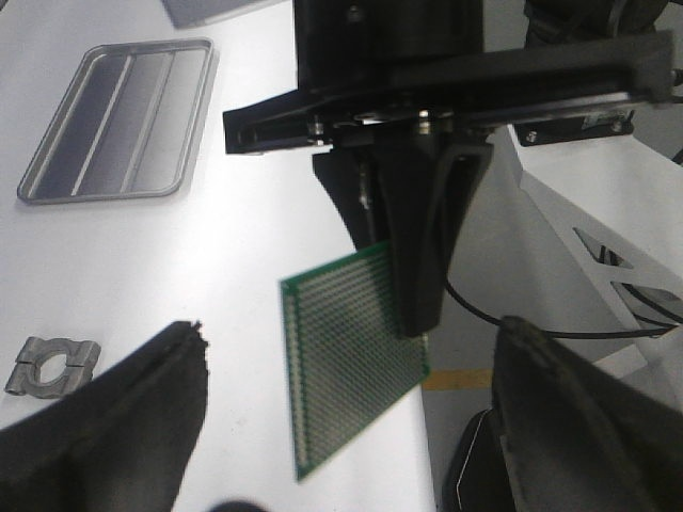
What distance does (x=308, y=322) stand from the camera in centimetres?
15.2

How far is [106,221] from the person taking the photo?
442 millimetres

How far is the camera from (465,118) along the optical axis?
17.0cm

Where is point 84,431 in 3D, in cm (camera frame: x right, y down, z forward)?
(-3.4, 2.7, 7.1)

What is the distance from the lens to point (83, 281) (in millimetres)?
405

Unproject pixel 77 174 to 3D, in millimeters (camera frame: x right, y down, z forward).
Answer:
(-239, -52, 476)

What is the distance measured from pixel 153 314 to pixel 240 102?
0.792 ft

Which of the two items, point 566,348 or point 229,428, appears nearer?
point 566,348

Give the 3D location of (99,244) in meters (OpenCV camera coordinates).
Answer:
(-0.196, 0.010, 0.426)

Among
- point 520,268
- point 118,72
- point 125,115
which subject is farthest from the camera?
point 520,268

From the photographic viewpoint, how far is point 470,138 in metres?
0.18

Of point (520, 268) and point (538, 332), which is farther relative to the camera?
point (520, 268)

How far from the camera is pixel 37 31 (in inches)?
25.33

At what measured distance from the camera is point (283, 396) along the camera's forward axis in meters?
0.34

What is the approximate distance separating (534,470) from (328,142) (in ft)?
0.42

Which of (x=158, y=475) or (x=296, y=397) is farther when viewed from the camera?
(x=296, y=397)

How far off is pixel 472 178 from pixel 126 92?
0.47m

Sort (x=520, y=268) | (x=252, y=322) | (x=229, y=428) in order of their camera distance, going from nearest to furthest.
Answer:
(x=229, y=428) < (x=252, y=322) < (x=520, y=268)

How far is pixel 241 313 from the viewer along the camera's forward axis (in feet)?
1.24

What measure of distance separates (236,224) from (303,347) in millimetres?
290

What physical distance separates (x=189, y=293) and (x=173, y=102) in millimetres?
234

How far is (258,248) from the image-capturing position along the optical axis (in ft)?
1.35

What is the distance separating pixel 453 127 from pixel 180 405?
0.379 ft
